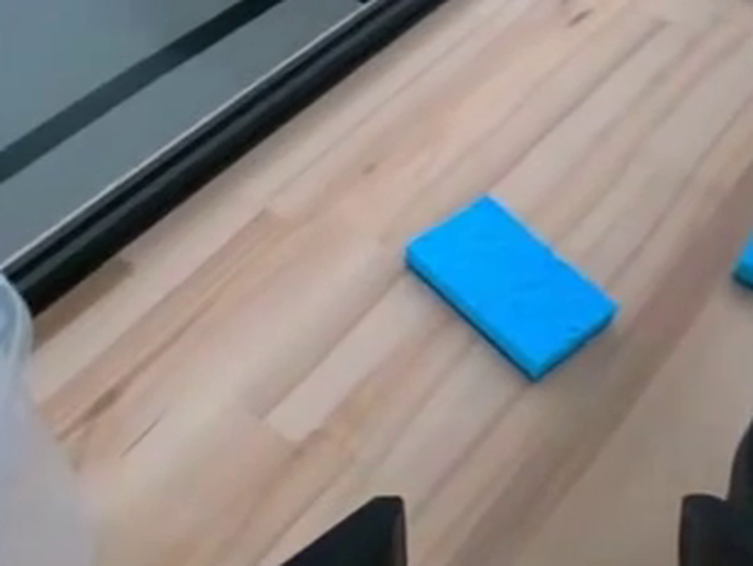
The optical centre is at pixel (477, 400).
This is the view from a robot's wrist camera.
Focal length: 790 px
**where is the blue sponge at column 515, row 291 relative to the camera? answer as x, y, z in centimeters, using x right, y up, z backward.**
(2.1, 5.8, -42.1)

